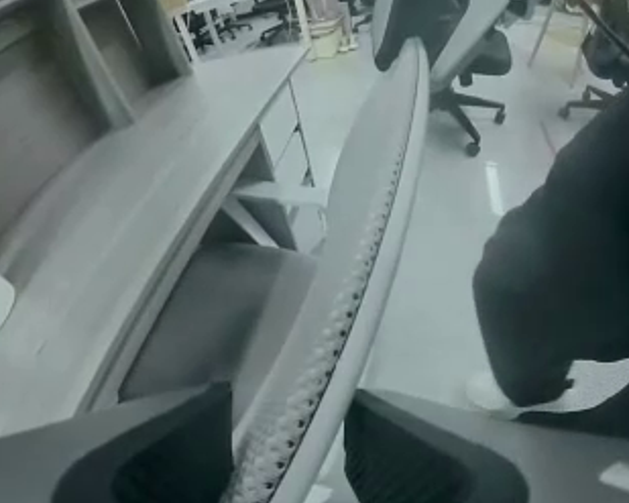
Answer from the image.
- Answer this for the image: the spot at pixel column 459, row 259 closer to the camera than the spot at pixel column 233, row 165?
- no
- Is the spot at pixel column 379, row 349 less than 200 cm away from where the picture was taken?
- yes
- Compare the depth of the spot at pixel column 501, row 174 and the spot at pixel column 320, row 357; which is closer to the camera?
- the spot at pixel column 320, row 357
